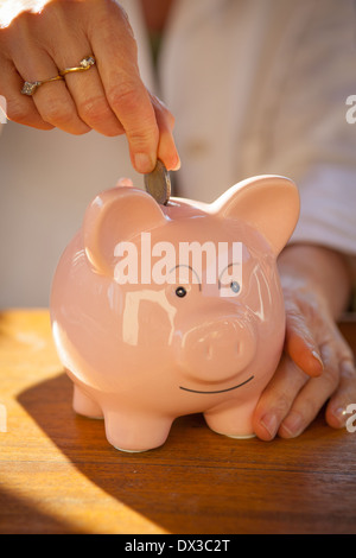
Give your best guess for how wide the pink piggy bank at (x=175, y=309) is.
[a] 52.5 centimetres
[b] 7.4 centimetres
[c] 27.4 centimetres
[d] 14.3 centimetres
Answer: d
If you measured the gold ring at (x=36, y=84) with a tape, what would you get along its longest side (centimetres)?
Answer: 2.1 centimetres
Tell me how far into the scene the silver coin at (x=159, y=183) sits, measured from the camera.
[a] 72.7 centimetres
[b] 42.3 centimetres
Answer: b
